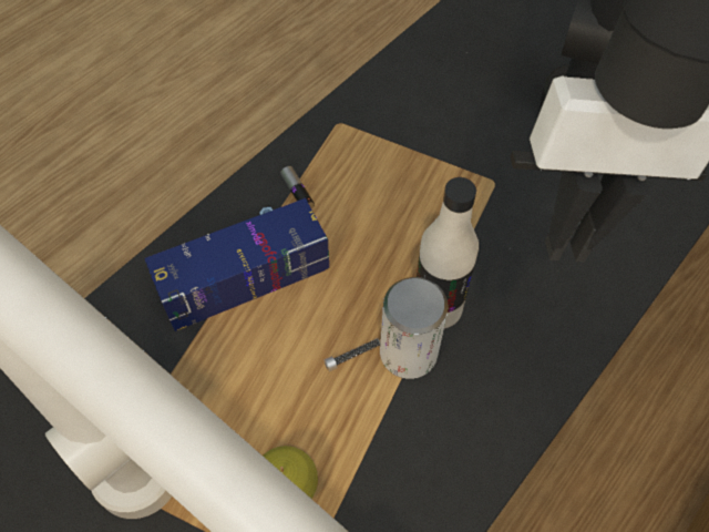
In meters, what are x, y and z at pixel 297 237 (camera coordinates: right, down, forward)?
(-0.065, -0.032, 0.875)

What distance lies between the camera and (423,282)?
783 mm

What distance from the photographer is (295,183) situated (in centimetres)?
97.8

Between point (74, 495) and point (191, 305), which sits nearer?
point (74, 495)

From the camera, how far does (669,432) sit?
57.76 inches

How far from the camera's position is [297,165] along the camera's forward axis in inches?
40.05

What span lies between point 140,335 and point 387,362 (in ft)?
0.95

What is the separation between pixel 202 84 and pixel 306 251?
120.3 centimetres

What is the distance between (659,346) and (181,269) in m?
1.10

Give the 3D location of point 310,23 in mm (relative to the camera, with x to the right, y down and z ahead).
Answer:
(-118, -655, 2063)

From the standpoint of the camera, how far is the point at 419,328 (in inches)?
29.72

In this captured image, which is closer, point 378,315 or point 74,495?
point 74,495

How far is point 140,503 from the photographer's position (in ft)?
2.47

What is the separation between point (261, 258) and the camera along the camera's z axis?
86.0 cm

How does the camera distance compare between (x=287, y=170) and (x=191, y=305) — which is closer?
(x=191, y=305)

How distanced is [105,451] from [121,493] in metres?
0.12

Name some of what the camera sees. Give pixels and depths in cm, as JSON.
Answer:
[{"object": "bottle", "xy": [451, 246], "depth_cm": 75.5}, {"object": "can", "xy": [412, 327], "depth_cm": 75.6}, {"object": "battery", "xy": [296, 185], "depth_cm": 97.7}, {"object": "bolt", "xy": [349, 355], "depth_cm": 86.0}]

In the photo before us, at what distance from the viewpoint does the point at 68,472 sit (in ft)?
2.64
